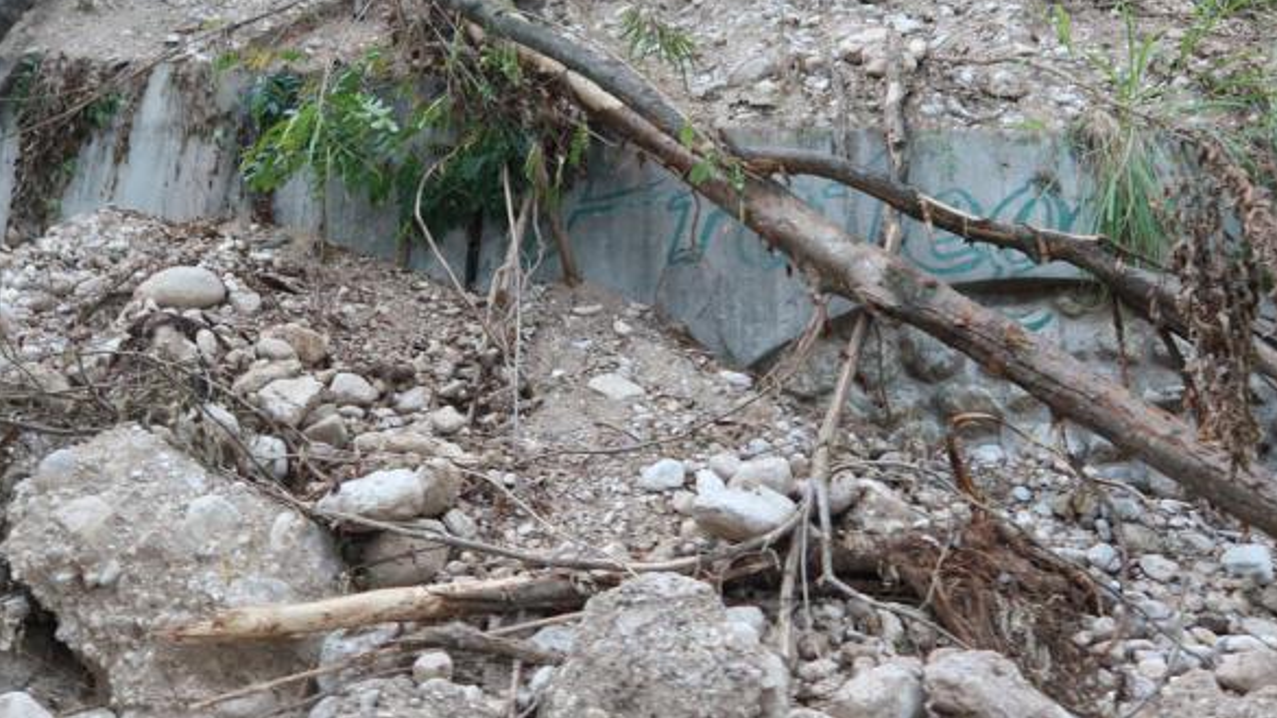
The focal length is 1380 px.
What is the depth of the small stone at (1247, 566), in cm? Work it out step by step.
Edges: (1220, 563), (1274, 563)
Actual span ~ 11.2 cm
Apparent span = 1274 - 1220 = 54 px
Distance from the camera = focal length * actual span / apparent span = 1380 * 11.2 / 54 = 286.2 cm
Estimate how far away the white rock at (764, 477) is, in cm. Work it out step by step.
Edges: (728, 478), (794, 488)
Actual span ~ 13.5 cm
Apparent span = sqrt((794 - 728)**2 + (488 - 478)**2) = 67 px
Distance from the camera = focal length * actual span / apparent span = 1380 * 13.5 / 67 = 278.1 cm
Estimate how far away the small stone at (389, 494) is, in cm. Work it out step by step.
Edges: (316, 505), (462, 484)
Actual span ~ 27.6 cm
Apparent span = sqrt((462 - 316)**2 + (505 - 484)**2) = 148 px
Distance from the camera = focal length * actual span / apparent span = 1380 * 27.6 / 148 = 257.4 cm
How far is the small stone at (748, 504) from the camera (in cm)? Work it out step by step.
Edges: (695, 486), (795, 515)
Actual span ~ 19.4 cm
Apparent span = sqrt((795 - 695)**2 + (515 - 486)**2) = 104 px
Distance from the camera = focal length * actual span / apparent span = 1380 * 19.4 / 104 = 257.4 cm
